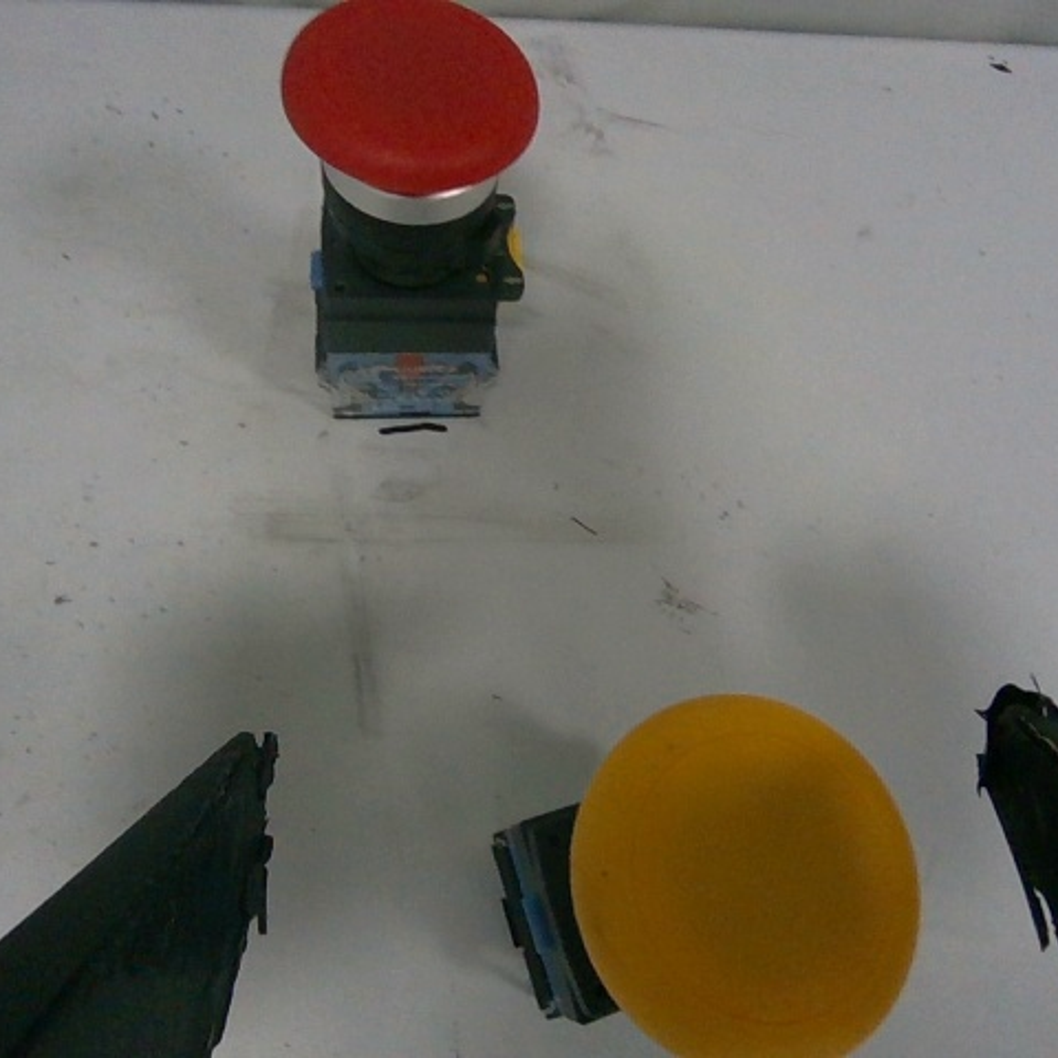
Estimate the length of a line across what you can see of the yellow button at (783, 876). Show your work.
Actual size ~ 3.7 cm
Edges: (571, 876), (918, 876)
Size in pixels = 918 - 571 = 347 px
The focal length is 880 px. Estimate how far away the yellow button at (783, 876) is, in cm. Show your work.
Distance from the camera = focal length * actual size / size in pixels = 880 * 3.7 / 347 = 9.4 cm
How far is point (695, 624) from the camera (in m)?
0.183
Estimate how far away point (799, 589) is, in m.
0.189
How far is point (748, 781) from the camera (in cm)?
9.4
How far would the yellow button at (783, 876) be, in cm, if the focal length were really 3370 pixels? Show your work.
Distance from the camera = focal length * actual size / size in pixels = 3370 * 3.7 / 347 = 35.9 cm
